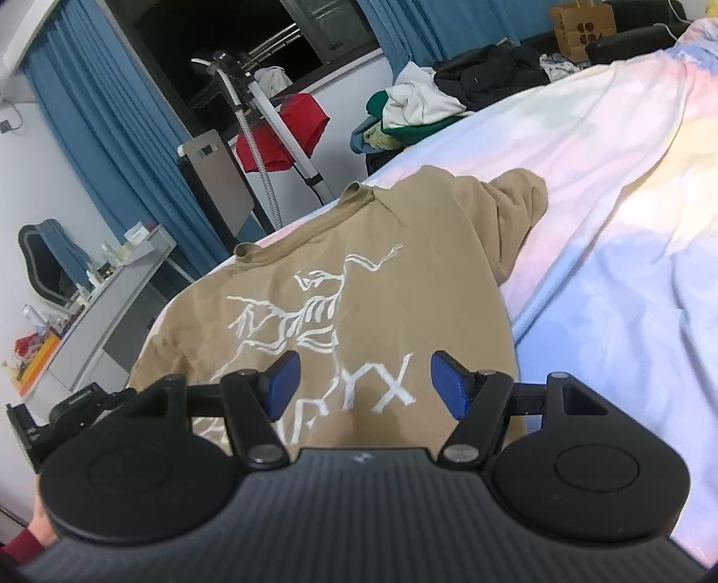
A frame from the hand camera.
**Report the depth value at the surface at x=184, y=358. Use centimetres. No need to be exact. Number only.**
40

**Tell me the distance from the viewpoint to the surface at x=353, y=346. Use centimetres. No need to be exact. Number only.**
27

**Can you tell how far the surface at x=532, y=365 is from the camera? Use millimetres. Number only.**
184

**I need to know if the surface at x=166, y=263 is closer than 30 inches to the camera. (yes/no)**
no

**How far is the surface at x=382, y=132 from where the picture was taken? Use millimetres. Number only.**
1221

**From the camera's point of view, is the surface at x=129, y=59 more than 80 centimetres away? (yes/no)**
yes

